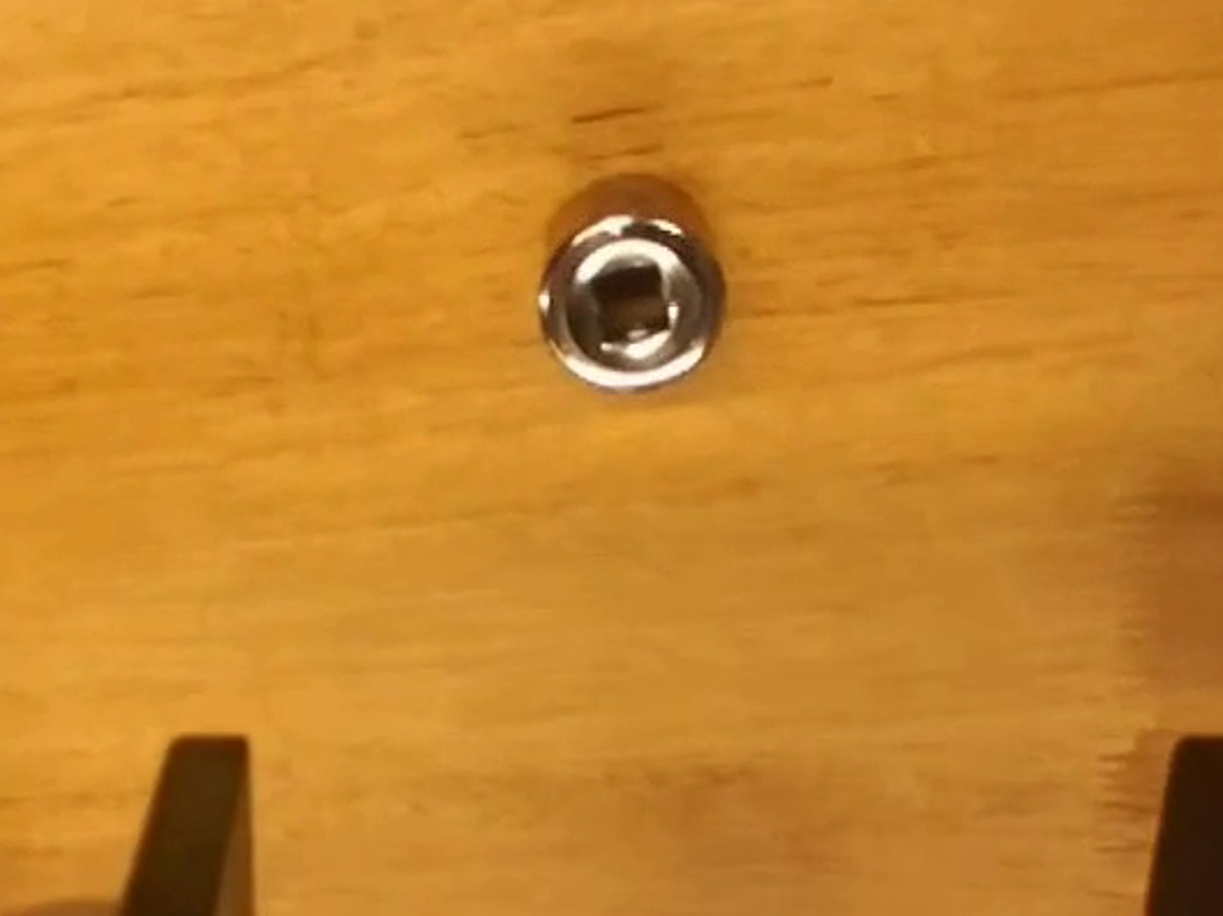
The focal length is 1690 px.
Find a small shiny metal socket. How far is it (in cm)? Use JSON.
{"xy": [628, 298], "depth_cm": 25.6}
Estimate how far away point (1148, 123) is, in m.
0.253
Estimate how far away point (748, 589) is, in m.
0.292
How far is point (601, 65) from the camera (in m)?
0.259
